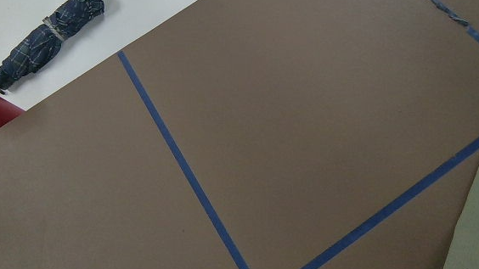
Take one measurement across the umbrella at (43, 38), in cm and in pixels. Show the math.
True size ≈ 5.8 cm
Opposite edges: (35, 29), (57, 53)
Apparent size = √((57 - 35)² + (53 - 29)²) = 33 px
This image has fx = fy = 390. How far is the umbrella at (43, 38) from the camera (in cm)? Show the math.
Depth = focal length × true size / apparent size = 390 × 5.8 / 33 = 68.5 cm
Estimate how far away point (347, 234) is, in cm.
43.7
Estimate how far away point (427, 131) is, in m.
0.47
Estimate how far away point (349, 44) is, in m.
0.54
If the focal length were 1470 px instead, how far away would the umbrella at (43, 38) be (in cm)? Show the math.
Depth = focal length × true size / apparent size = 1470 × 5.8 / 33 = 258.4 cm
